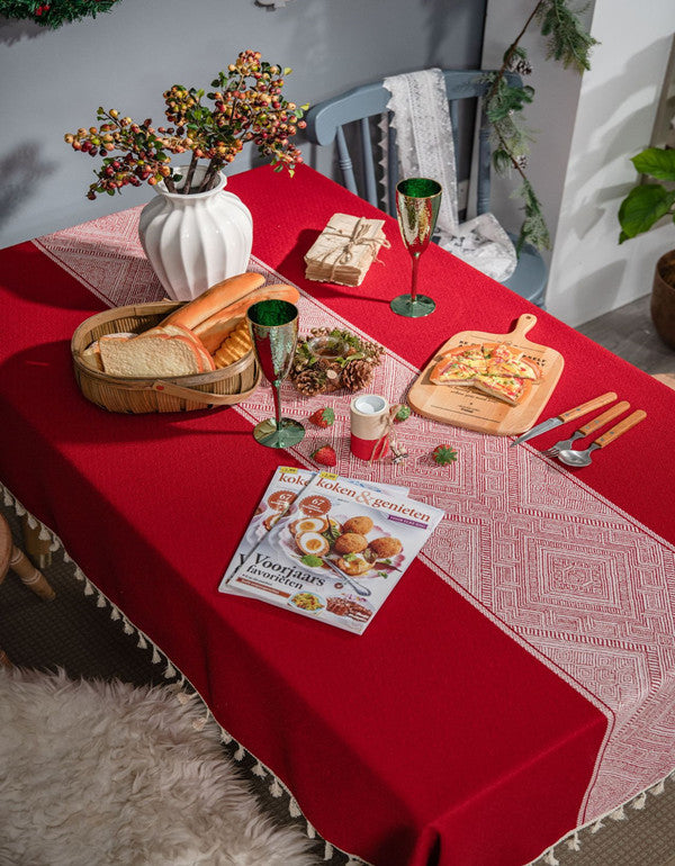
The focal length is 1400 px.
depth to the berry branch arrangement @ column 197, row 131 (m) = 2.24
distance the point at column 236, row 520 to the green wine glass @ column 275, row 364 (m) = 0.23
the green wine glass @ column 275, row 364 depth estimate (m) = 2.03
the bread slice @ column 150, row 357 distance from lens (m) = 2.14
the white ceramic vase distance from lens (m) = 2.31
